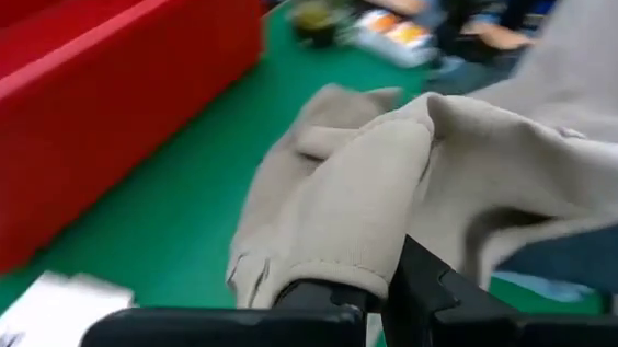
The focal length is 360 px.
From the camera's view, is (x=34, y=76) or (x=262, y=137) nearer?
(x=34, y=76)

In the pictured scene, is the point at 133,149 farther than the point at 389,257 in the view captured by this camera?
Yes

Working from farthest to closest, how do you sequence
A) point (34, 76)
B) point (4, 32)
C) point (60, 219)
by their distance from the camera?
point (4, 32)
point (60, 219)
point (34, 76)

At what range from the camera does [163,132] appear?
21.20 inches

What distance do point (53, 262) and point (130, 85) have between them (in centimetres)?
23.4

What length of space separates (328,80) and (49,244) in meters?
0.483

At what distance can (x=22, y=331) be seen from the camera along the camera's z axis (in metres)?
0.379

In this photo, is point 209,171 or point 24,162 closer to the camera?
point 24,162

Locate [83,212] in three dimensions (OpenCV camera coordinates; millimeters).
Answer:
(-296, 52, 480)

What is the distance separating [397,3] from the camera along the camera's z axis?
0.760 m

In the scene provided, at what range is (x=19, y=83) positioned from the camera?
1.045ft

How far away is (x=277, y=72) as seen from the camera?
0.655 metres

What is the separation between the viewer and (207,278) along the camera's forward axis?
1.424 feet

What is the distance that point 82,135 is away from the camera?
410mm

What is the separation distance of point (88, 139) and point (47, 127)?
57 millimetres

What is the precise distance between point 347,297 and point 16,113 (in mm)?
387

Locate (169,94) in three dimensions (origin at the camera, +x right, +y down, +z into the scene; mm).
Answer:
(-194, -110, 505)

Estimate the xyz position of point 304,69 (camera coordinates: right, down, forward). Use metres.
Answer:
(-0.008, -0.194, 0.665)

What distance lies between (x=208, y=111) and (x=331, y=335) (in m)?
0.594

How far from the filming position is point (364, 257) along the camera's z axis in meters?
0.076

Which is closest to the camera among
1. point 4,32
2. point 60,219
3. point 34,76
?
point 34,76

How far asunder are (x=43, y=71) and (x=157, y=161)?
0.216m

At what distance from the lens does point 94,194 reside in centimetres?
48.1
